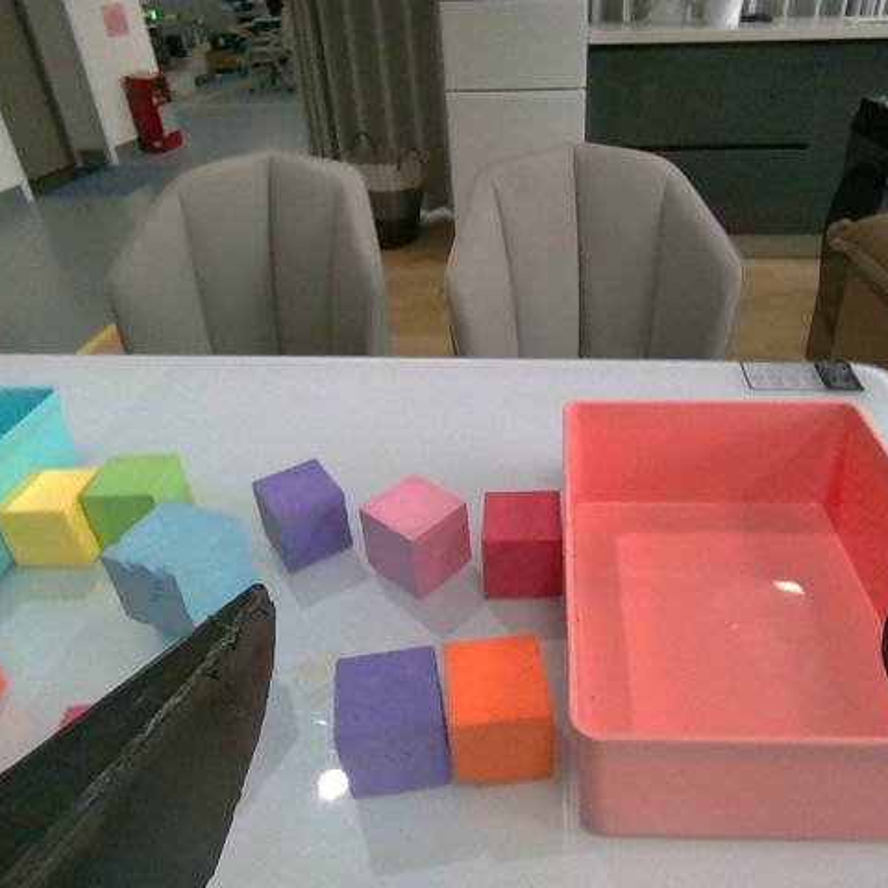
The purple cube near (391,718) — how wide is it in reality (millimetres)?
I'd estimate 61 millimetres.
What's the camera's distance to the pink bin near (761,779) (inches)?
Around 14.6 inches.
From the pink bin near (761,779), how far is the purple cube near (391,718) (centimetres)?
About 20.0 centimetres.
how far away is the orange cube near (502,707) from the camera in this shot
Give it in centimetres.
Close to 41.6 centimetres.
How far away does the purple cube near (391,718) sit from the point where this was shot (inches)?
16.3 inches.
